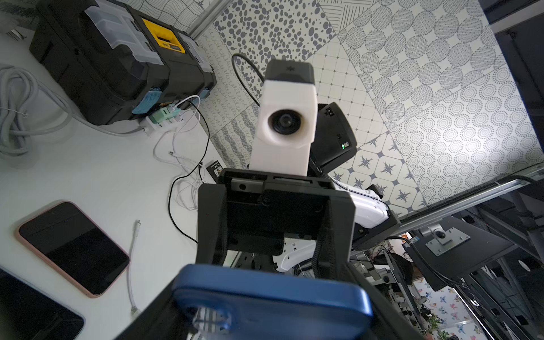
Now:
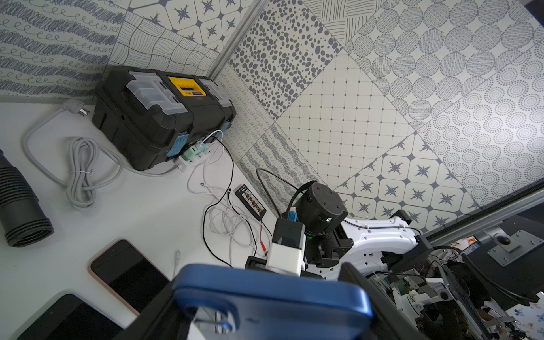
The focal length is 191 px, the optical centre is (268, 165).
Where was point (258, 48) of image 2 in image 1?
[249, 15]
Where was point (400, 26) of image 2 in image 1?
[391, 26]
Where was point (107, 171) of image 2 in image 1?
[49, 116]
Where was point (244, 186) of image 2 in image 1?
[217, 163]
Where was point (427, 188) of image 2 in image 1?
[389, 185]
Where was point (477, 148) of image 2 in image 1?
[435, 154]
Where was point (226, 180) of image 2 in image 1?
[199, 152]
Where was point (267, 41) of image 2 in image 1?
[260, 9]
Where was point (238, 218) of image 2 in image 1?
hidden
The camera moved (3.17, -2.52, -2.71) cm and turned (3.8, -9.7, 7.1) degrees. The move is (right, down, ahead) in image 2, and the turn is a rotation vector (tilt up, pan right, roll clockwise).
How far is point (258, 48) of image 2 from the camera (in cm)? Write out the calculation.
Same point in image 1: (249, 15)
Lens distortion: small, but non-square pixels can throw off triangulation
Depth by eye ~ 78.2 cm
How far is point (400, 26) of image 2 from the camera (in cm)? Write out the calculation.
Same point in image 1: (391, 26)
Lens distortion: small, but non-square pixels can throw off triangulation
Depth by eye ~ 59.2 cm
